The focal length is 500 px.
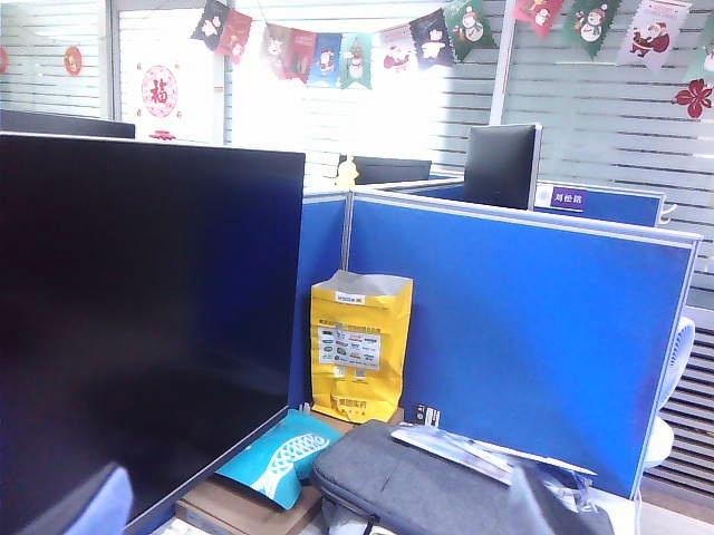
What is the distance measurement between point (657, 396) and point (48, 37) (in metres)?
3.874

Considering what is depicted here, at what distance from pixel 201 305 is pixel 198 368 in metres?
0.068

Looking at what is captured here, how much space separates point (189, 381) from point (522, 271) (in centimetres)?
58.2

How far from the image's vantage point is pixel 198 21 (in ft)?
9.069

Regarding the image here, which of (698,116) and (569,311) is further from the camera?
(698,116)

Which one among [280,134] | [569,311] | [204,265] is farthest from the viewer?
[280,134]

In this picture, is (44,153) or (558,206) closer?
(44,153)

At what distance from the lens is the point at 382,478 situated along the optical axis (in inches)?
27.98

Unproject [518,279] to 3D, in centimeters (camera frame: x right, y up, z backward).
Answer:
(26.2, -1.8, -87.5)

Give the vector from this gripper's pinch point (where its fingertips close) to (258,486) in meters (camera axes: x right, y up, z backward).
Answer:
(-0.145, -0.272, -0.628)

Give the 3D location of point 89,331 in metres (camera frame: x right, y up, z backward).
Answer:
(-0.218, -0.050, -0.402)

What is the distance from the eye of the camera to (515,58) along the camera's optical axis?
215.4 cm

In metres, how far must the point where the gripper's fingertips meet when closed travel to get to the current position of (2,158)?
0.336

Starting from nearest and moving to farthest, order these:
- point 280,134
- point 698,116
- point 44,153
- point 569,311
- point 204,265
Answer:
point 44,153
point 204,265
point 569,311
point 698,116
point 280,134

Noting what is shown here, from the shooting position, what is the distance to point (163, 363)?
47.9 cm

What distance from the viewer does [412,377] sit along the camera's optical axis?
0.993 metres

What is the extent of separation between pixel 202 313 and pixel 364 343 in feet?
1.481

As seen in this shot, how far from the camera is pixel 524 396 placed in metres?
0.898

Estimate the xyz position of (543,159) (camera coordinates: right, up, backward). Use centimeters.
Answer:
(76.0, 46.7, -217.7)

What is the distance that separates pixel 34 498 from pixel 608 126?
7.253ft

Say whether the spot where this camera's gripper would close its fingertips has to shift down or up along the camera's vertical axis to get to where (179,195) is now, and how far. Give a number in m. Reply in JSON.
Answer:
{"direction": "up", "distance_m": 0.104}

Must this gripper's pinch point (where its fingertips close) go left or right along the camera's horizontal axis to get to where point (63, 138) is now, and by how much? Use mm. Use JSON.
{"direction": "left", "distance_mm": 203}

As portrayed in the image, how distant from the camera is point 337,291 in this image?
901 mm

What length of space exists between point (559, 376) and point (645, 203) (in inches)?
55.35

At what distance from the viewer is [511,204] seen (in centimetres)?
106.7

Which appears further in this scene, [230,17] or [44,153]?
[230,17]

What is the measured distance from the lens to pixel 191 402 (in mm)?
526
